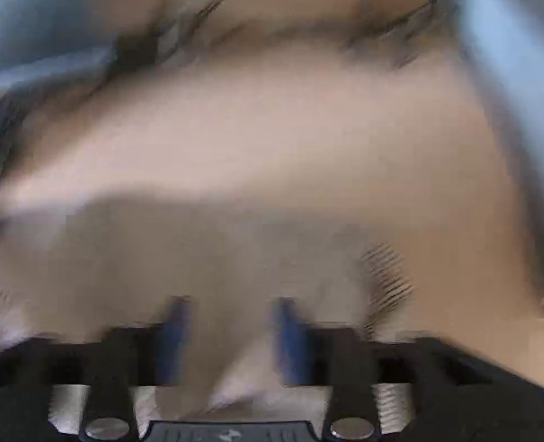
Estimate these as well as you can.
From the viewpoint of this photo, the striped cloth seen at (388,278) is 259 mm away.
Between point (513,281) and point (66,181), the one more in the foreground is point (513,281).
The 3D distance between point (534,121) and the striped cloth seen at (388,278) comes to 169 mm.
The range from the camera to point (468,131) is 350 mm.
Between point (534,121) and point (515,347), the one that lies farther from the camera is point (534,121).
